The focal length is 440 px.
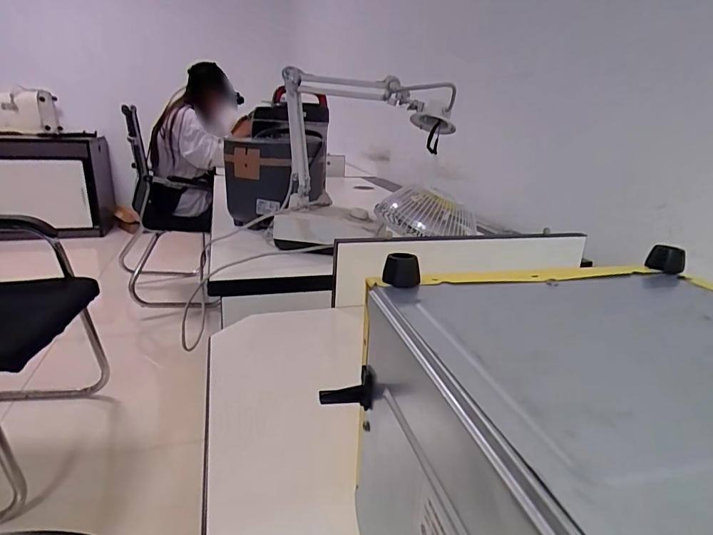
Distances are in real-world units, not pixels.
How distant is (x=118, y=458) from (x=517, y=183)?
157.4 cm

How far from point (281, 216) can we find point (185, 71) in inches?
75.85

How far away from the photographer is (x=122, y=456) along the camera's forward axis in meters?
1.407

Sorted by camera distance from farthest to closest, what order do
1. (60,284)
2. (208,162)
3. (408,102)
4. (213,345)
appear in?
1. (208,162)
2. (60,284)
3. (408,102)
4. (213,345)

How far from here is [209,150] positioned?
6.921ft

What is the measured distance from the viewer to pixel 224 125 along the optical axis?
2.529 meters

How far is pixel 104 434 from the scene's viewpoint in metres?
1.485

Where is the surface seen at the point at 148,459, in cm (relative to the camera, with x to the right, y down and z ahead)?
(-66.0, 61.0, 139.6)

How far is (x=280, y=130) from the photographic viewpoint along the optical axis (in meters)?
1.069

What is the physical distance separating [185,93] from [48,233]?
1.274m

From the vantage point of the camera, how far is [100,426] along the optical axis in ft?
4.971

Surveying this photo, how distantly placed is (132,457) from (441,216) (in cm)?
127.9

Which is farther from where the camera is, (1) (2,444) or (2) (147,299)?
(2) (147,299)

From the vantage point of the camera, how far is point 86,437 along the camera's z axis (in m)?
1.483

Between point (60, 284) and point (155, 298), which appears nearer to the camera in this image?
point (60, 284)

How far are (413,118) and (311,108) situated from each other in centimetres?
48.7

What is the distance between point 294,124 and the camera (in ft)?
2.656

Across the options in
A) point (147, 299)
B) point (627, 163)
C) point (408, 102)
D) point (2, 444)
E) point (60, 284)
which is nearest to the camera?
point (408, 102)

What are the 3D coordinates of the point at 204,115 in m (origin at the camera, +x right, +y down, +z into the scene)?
(-0.836, -0.832, 2.415)

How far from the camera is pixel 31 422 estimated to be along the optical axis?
4.997 feet

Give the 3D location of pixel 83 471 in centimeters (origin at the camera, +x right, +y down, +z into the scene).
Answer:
(-86.1, 64.2, 138.8)

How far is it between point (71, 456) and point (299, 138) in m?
1.329

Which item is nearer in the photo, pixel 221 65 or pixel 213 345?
pixel 213 345
